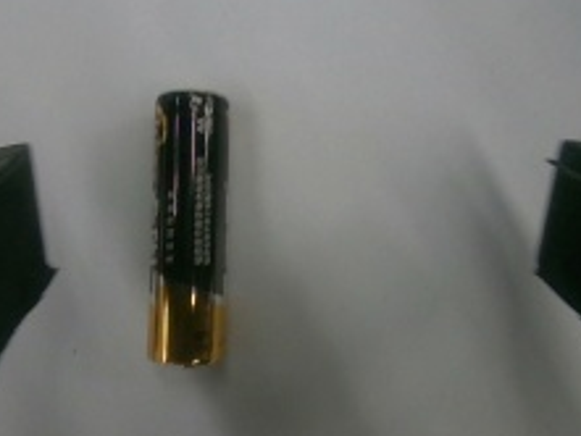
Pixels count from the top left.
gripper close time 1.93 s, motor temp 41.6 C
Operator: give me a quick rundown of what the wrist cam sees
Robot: A single black-and-gold battery lies on a plain pale grey surface, left of centre. Dark gripper fingers show at the left and right edges, and soft shadows fall across the surface. The image is a bit blurry.
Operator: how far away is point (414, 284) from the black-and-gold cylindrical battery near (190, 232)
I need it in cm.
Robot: 4.4 cm.
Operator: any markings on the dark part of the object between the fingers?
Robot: Yes, there's small light-coloured printed text running lengthwise, too blurry to read.
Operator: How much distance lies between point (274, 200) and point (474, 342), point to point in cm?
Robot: 4.7 cm.
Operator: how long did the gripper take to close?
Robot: It took 1.93 s to close.
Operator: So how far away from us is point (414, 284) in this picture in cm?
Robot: 11.4 cm.
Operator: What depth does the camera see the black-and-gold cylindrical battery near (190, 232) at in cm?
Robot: 10.2 cm.
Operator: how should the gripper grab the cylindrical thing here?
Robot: Close the jaws gently across its narrow sides near the middle so it doesn't roll away.
